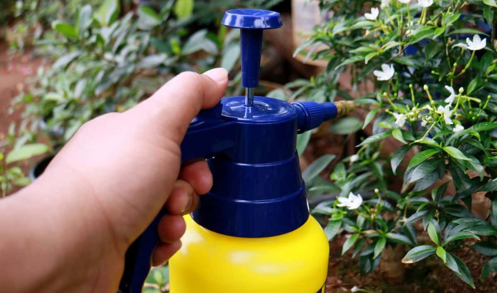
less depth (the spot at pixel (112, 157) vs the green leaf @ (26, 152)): the spot at pixel (112, 157)
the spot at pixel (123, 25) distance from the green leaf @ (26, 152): 23.1 cm
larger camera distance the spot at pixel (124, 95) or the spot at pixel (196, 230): the spot at pixel (124, 95)
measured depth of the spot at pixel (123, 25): 108.7 cm
